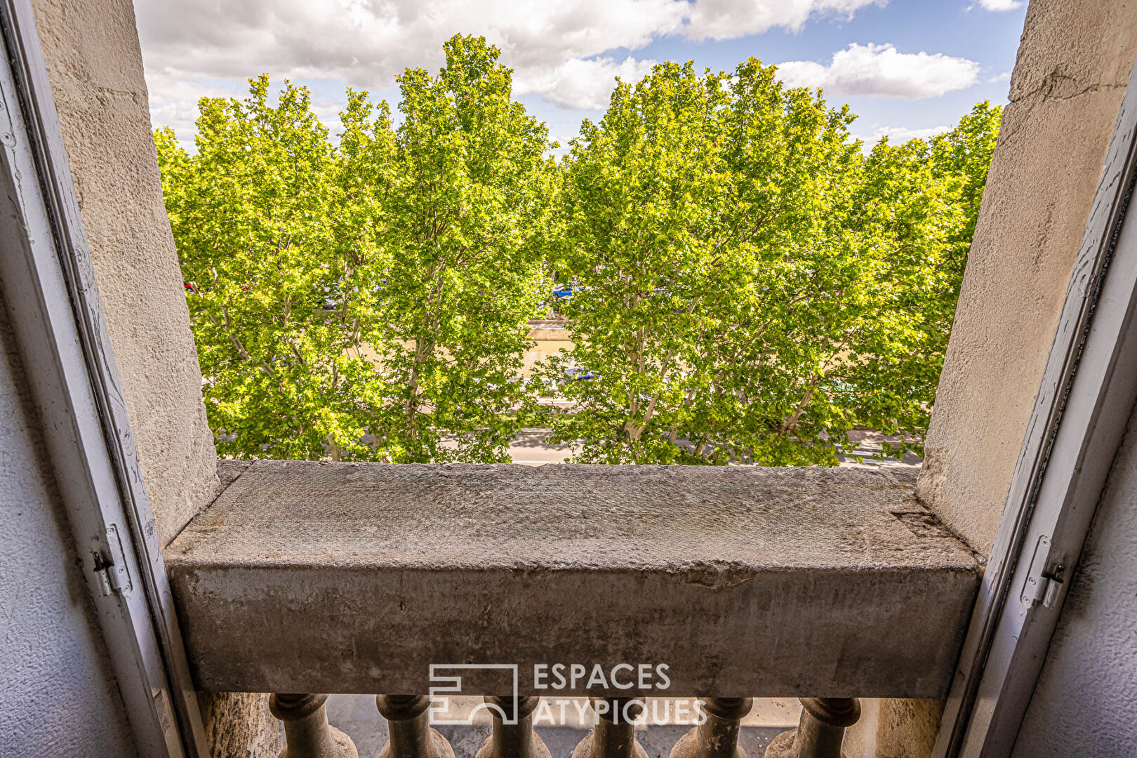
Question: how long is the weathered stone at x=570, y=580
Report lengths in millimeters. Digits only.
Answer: 1150

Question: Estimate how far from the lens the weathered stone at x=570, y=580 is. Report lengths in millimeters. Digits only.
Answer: 950

